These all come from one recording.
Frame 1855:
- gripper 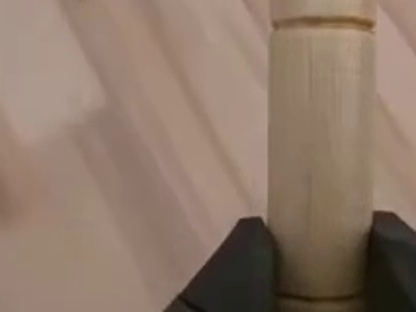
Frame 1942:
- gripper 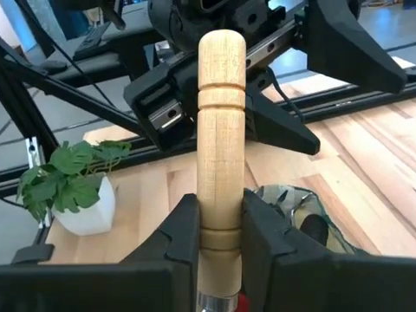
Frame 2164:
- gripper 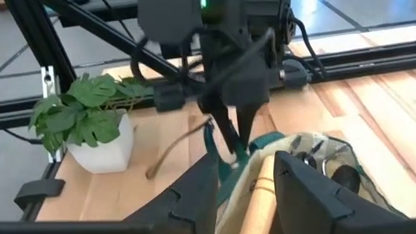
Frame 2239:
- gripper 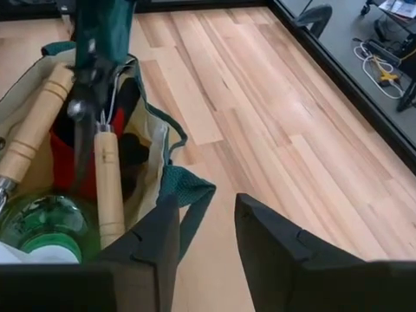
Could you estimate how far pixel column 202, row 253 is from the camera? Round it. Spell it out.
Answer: Twelve inches.
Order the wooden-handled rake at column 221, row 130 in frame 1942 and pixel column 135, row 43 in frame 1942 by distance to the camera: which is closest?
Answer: The wooden-handled rake at column 221, row 130 in frame 1942.
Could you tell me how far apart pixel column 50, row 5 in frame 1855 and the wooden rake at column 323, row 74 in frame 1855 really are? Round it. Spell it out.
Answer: Nine inches.
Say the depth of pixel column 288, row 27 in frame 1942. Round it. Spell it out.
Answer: Eight inches.
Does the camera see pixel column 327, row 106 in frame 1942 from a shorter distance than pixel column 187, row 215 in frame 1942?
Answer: No.
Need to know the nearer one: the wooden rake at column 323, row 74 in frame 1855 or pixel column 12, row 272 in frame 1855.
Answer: The wooden rake at column 323, row 74 in frame 1855.
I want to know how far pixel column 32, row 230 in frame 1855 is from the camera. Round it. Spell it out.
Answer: Ten inches.
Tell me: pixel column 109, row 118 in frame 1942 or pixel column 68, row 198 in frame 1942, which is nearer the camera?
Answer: Pixel column 68, row 198 in frame 1942.
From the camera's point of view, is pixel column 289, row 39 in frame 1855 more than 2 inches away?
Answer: Yes.
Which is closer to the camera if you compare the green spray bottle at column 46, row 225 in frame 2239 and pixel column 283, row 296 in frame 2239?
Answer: Pixel column 283, row 296 in frame 2239.
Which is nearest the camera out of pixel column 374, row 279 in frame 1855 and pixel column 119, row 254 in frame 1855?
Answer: Pixel column 374, row 279 in frame 1855.
